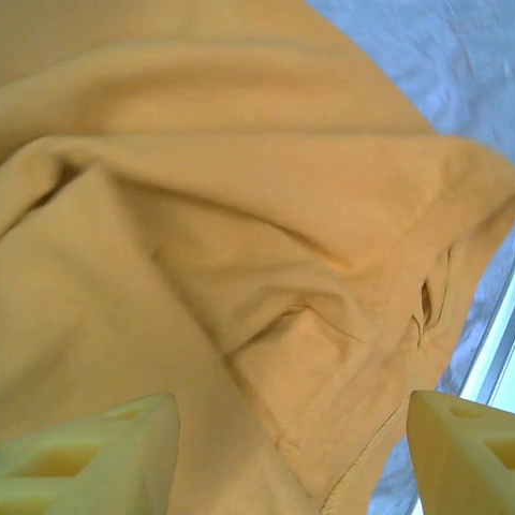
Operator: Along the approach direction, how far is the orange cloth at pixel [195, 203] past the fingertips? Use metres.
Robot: 0.077 metres forward.
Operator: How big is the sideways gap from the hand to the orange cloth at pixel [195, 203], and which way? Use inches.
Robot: It's 1.4 inches to the left.
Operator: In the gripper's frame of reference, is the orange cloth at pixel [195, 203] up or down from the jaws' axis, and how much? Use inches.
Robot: It's 0.9 inches up in the gripper's frame.
